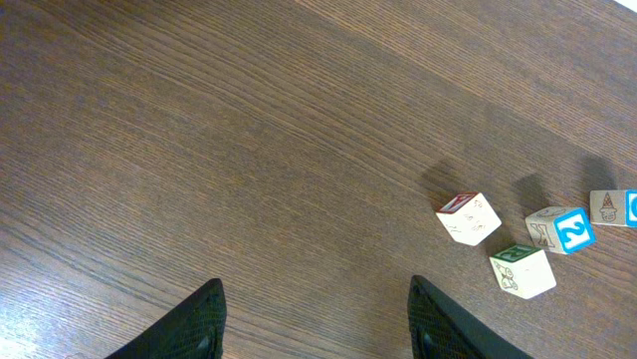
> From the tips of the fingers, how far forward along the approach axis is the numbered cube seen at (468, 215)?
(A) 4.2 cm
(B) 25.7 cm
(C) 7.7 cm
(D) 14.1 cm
D
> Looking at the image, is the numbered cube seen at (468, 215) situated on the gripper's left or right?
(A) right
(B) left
A
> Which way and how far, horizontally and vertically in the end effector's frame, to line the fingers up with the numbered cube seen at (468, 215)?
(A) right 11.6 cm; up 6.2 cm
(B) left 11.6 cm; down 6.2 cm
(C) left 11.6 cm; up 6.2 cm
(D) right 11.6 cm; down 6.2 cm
D
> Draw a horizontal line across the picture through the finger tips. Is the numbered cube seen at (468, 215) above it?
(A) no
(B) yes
B
